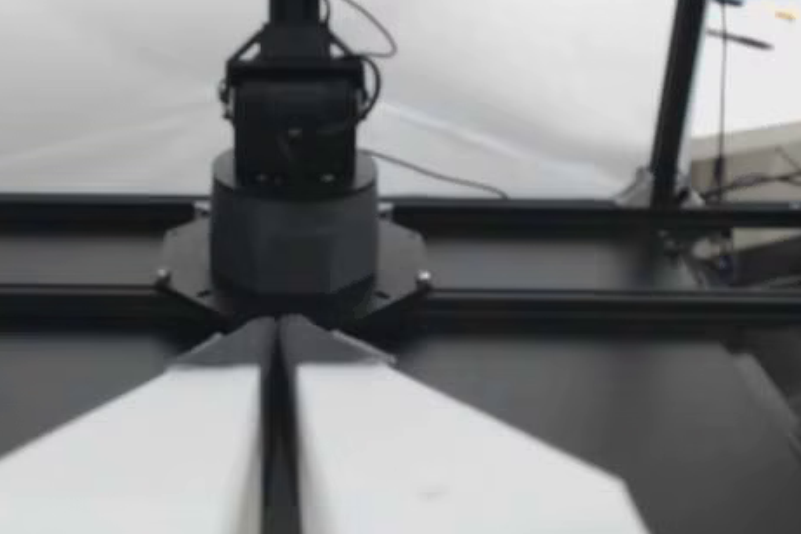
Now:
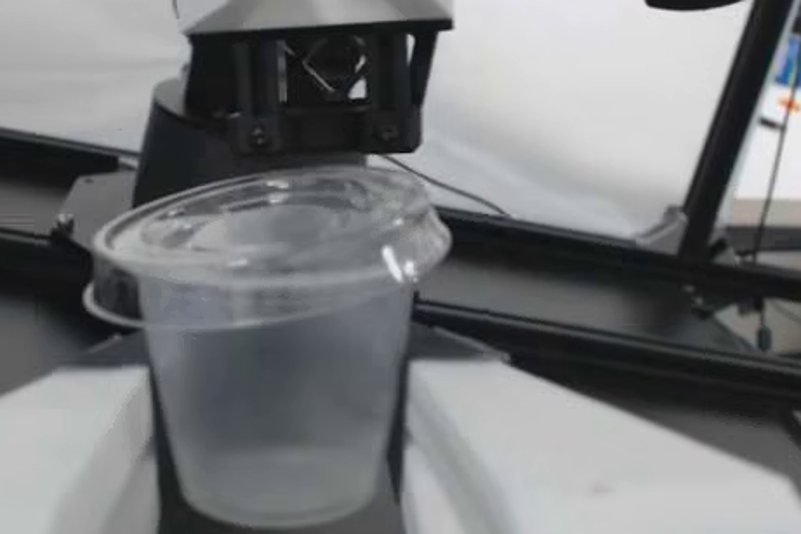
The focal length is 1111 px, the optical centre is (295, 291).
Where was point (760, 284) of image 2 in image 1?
[722, 219]
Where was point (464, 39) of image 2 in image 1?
[455, 51]
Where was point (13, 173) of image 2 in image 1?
[115, 231]
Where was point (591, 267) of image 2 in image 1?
[579, 228]
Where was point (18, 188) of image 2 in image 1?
[122, 245]
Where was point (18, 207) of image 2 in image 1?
[125, 262]
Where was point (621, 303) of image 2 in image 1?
[601, 258]
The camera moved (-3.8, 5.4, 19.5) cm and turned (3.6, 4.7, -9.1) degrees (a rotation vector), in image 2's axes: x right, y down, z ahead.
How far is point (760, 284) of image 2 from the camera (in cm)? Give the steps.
In image 1: (722, 219)
Lens distortion: small
With the camera's turn undone = (722, 219) rotated by (-3.6, -4.7, 9.1) degrees = (621, 349)
Disparity in x = 621 - 760 = -139 px
Pixels from centre = 621 - 295 = 326 px
Depth = (focal length × move right - pixels from centre × move ahead) / disparity = (1111 × (-3.8) - 326 × 19.5) / (-139) = (-4221.8 - 6357) / (-139) = -10578.8 / (-139) = 76.1 cm
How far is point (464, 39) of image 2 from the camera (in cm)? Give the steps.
In image 1: (455, 51)
Lens distortion: small
With the camera's turn undone = (455, 51) rotated by (-3.6, -4.7, 9.1) degrees = (392, 145)
Disparity in y = 145 - 39 = 106 px
Pixels from centre = 145 - 291 = -146 px
Depth = (focal length × move down - pixels from centre × move ahead) / disparity = (1111 × 5.4 - (-146) × 19.5) / 106 = (5999.4 - (-2847)) / 106 = 8846.4 / 106 = 83.5 cm
